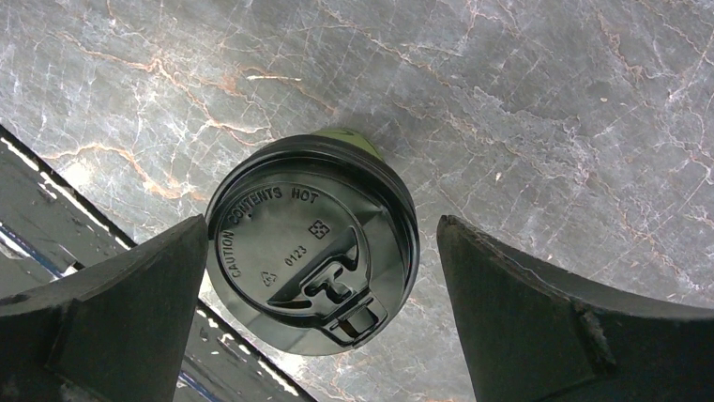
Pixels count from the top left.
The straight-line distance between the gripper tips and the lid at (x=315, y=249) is 1.0 centimetres.
